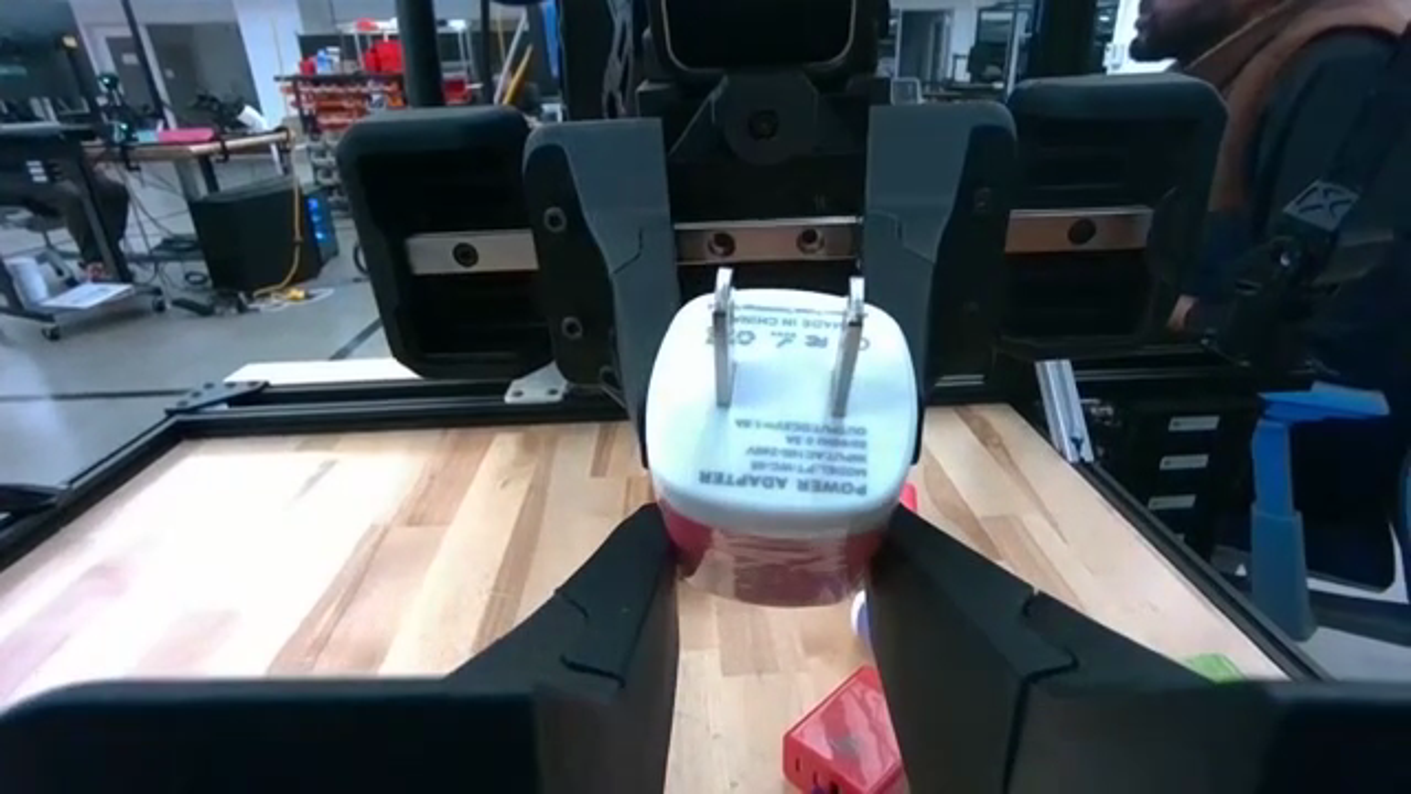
Input: Any idea how wide the white charger at (x=781, y=393) is?
(A) 7.1 cm
(B) 3.0 cm
(C) 10.9 cm
(D) 4.6 cm
Output: B
Input: Measure the red charger at (x=841, y=742) to the white charger at (x=781, y=393), straight line.
(A) 12.9 cm
(B) 6.6 cm
(C) 49.0 cm
(D) 25.2 cm
Output: D
Input: How far is the white charger at (x=781, y=393) from where the picture was taken?
(A) 17.6 cm
(B) 3.7 cm
(C) 8.0 cm
(D) 1.7 cm
Output: C
